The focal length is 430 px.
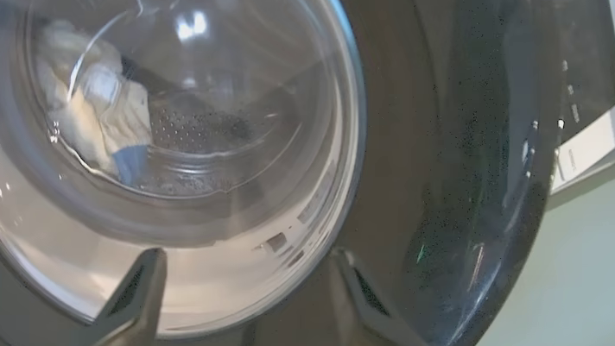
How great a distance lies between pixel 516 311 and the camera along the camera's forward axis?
565mm

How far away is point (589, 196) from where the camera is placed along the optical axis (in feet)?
1.580

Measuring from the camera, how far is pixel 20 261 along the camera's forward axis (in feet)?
0.972

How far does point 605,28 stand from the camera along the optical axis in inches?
16.24

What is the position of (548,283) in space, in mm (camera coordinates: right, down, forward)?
(291, 136, 544)

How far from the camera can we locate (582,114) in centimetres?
44.4

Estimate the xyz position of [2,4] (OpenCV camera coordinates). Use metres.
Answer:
(-0.222, -0.125, 0.287)

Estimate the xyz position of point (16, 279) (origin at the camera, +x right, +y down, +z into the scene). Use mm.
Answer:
(-220, 81, 292)

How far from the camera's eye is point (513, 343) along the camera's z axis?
60.1 centimetres

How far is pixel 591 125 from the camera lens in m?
0.452

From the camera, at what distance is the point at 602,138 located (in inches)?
18.16

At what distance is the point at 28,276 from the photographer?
11.60 inches
